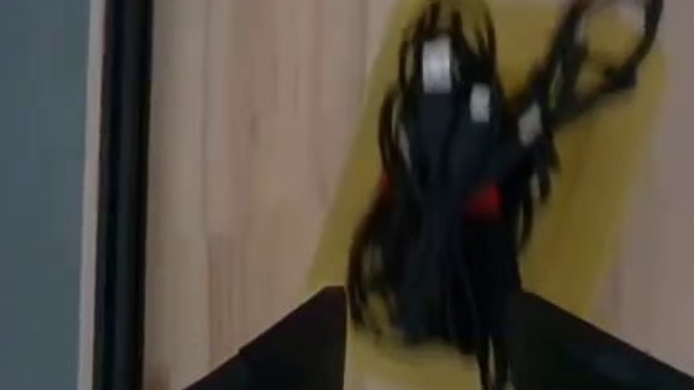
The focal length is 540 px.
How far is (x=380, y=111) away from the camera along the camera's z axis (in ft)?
1.018

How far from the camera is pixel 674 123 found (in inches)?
11.14

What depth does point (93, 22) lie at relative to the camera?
0.335 metres

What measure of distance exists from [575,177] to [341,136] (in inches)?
5.29

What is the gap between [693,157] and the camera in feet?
0.917

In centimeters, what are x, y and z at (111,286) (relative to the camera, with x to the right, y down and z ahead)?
(-13.6, 5.4, 31.8)

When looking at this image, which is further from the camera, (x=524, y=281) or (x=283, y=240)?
(x=283, y=240)

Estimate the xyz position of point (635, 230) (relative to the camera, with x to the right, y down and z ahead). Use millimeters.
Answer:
(158, 19, 281)

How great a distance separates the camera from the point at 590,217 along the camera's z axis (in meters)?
0.286

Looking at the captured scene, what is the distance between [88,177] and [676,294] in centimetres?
34.0

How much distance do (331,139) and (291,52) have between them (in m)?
0.058

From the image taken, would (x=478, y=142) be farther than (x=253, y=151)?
No

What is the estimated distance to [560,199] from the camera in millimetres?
289

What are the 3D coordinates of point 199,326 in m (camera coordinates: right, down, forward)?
(-0.086, 0.078, 0.318)

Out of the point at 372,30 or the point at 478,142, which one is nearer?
the point at 478,142

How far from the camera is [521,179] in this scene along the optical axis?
24.7 centimetres

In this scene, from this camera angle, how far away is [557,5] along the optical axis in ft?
0.985

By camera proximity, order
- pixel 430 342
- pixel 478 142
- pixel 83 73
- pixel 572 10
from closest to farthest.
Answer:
pixel 478 142
pixel 430 342
pixel 572 10
pixel 83 73

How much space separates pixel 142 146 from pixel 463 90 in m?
0.197

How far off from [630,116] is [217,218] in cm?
24.3

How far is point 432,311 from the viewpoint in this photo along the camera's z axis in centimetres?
26.3

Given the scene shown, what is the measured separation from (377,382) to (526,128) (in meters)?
0.161

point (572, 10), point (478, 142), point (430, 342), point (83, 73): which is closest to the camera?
point (478, 142)
